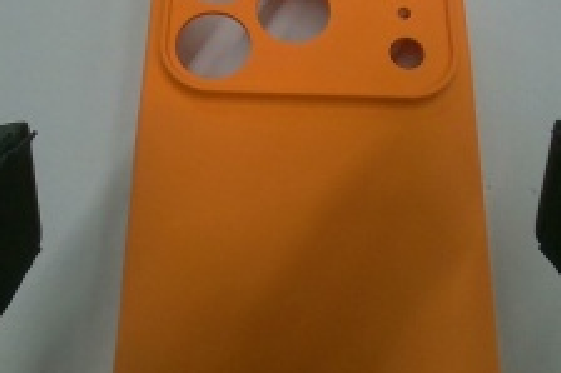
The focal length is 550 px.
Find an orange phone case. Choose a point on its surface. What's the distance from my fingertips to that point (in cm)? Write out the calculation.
Where the fingertips would meet: at (277, 146), depth ≈ 11.4 cm
Orange phone case: at (306, 304), depth ≈ 10.9 cm
Forward = object depth - fingertip depth = 10.9 - 11.4 = -0.5 cm
Right of the fingertips ≈ 0.6 cm
Down from the fingertips ≈ 3.1 cm
Straight-line distance = √(forward² + right² + down²) = √((-0.5)² + 0.6² + 3.1²) = 3.2 cm
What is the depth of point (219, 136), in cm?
11.9
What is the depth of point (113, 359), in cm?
10.7
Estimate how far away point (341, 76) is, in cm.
12.1
